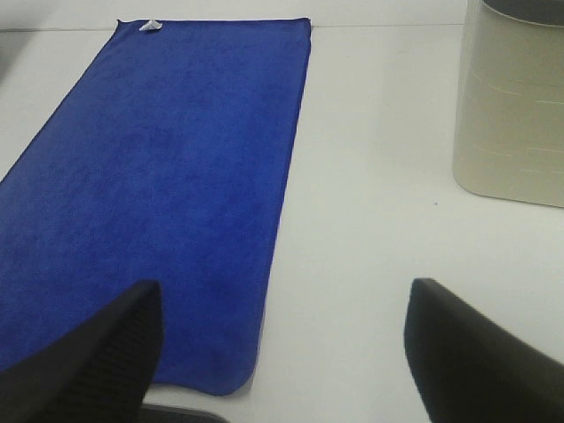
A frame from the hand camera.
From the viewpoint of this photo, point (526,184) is 422 millimeters away.
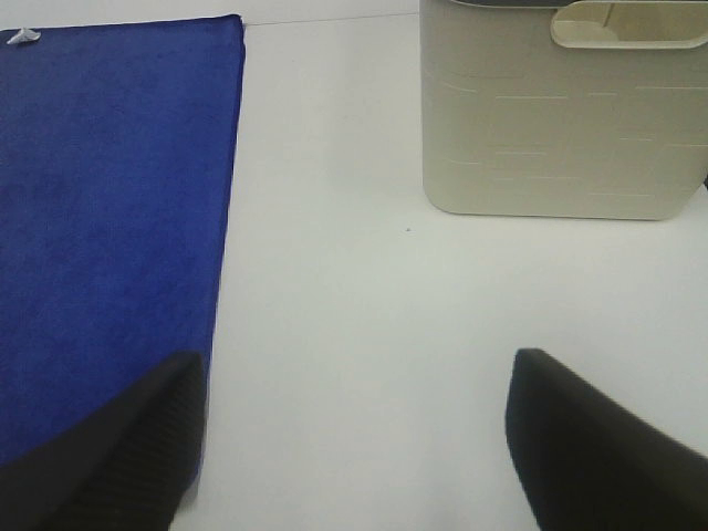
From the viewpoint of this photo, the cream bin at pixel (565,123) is 383 millimeters away.
